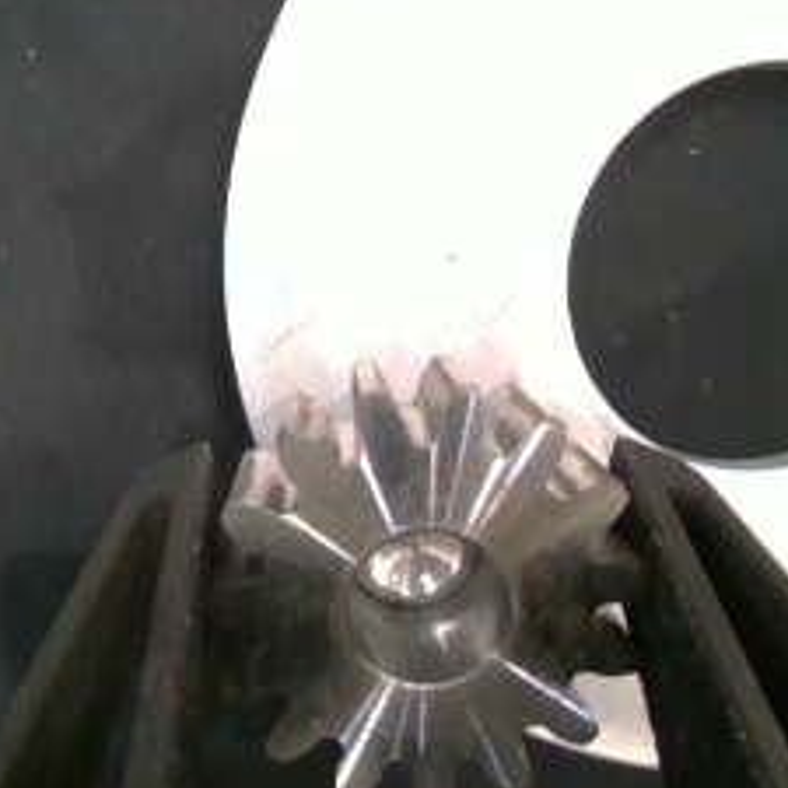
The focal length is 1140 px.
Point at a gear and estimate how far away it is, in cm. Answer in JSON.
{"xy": [425, 509], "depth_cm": 10.6}
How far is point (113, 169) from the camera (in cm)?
15.1
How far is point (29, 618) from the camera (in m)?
0.17
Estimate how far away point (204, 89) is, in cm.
14.8
